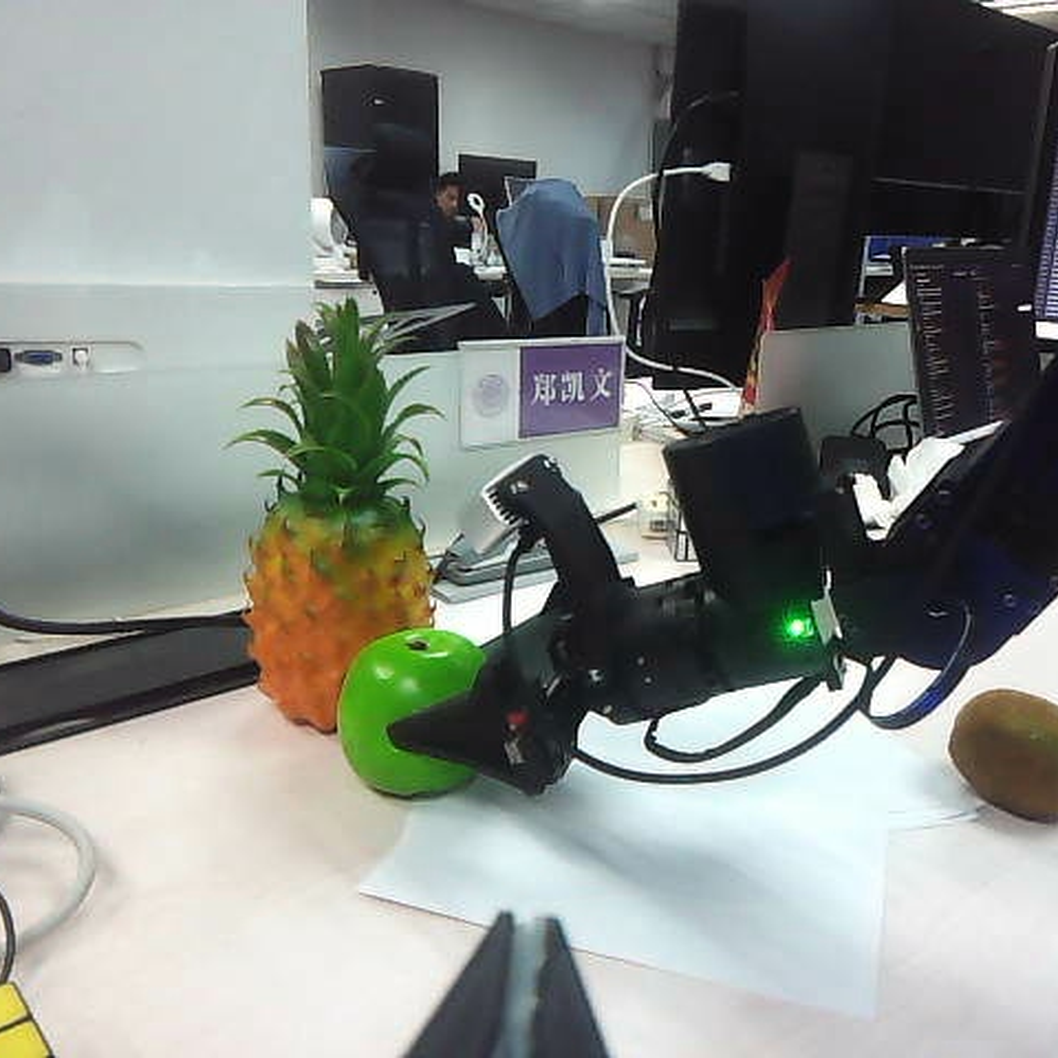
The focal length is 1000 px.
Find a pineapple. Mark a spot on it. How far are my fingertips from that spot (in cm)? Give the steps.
Where the fingertips would meet: at (527, 932), depth ~ 9.5 cm
Pineapple: at (338, 578), depth ~ 50.7 cm
Forward = object depth - fingertip depth = 50.7 - 9.5 = 41.2 cm
Right of the fingertips ~ -13.6 cm
Down from the fingertips ~ -1.4 cm
Total distance = sqrt(forward**2 + right**2 + down**2) = sqrt(41.2**2 + (-13.6)**2 + (-1.4)**2) = 43.4 cm
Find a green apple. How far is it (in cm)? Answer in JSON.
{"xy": [408, 671], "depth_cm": 47.1}
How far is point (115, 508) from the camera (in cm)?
67.0
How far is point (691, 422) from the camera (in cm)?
128.2
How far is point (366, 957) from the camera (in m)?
0.381
